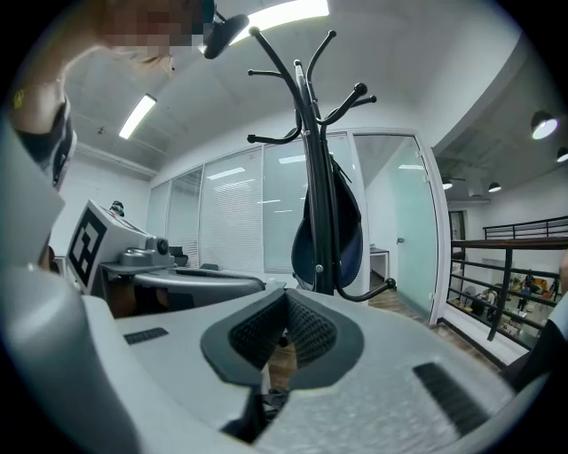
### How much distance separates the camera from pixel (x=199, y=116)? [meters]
2.193m.

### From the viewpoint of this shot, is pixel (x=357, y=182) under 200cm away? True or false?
True.

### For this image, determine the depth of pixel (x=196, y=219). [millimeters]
1997mm.

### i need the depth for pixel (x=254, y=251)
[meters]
1.611m.

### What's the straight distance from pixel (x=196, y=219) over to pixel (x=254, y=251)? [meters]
1.240m.

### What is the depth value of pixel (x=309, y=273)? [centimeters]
26.2cm.

